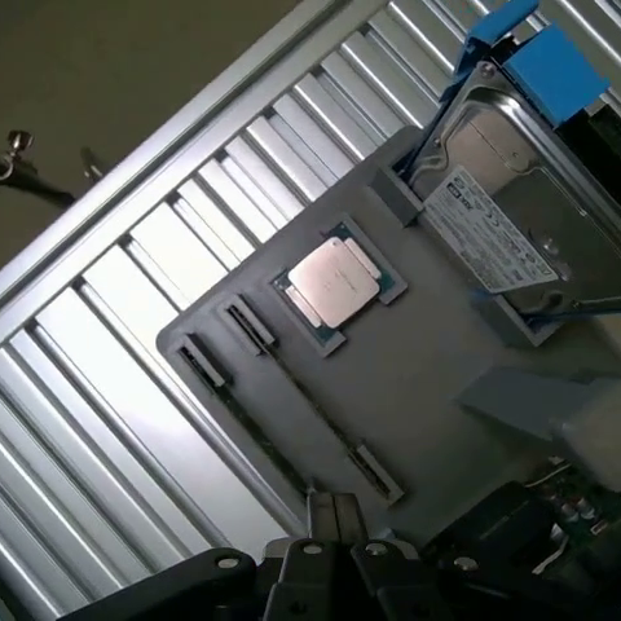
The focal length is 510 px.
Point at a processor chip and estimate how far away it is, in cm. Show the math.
Location: (333, 281)
Edges: (300, 310), (360, 260)
Span in pixels = sqrt((360 - 300)^2 + (310 - 260)^2) = 78 px
Physical span: about 4.4 cm
Distance from the camera = focal length * physical span / span in pixels = 510 * 4.4 / 78 = 28.8 cm
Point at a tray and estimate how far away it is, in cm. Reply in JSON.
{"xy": [437, 356], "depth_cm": 30.0}
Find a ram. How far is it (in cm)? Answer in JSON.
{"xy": [313, 405], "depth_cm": 29.7}
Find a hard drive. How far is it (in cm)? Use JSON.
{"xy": [528, 212], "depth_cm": 19.0}
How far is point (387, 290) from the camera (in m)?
0.293
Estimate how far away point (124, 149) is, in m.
1.179
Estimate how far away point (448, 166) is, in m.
0.217
